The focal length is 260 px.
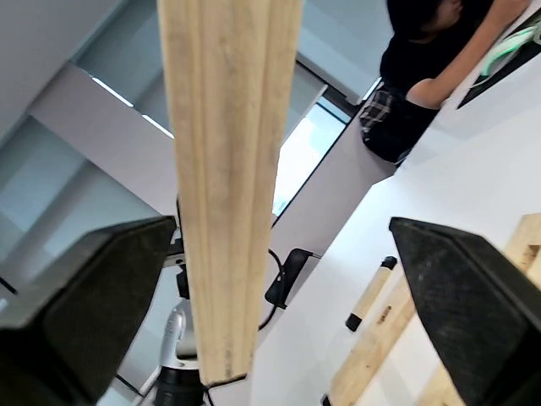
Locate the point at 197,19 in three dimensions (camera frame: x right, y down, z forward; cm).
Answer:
(-2.0, -5.3, 6.9)

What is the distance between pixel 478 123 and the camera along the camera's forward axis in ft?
1.621

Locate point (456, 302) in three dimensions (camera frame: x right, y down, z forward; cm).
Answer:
(4.4, 2.1, 6.2)

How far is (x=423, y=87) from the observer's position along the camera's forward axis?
34.12 inches

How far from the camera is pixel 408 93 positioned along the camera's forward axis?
928 millimetres

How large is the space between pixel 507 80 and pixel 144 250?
72.4 centimetres

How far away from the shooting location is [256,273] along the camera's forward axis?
0.117 meters

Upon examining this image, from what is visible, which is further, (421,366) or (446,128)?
(446,128)

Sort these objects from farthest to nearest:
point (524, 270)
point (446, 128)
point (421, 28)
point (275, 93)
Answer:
point (421, 28) > point (446, 128) > point (524, 270) > point (275, 93)

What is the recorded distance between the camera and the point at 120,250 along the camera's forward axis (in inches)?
2.50

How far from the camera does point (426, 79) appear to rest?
881 millimetres

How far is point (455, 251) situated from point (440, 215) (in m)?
0.397

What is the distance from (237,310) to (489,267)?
4.04 inches

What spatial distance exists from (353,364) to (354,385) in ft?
0.078

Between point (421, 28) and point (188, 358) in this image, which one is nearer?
point (188, 358)

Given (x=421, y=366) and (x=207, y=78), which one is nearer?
(x=207, y=78)

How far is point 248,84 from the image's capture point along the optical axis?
78 mm

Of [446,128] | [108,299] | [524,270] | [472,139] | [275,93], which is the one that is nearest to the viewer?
[108,299]

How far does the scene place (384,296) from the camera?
380mm

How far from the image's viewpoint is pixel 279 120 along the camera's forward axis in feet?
0.284

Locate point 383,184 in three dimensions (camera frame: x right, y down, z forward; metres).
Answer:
(0.343, -0.099, 0.801)

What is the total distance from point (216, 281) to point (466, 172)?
46.2 cm

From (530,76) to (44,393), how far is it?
2.216 feet
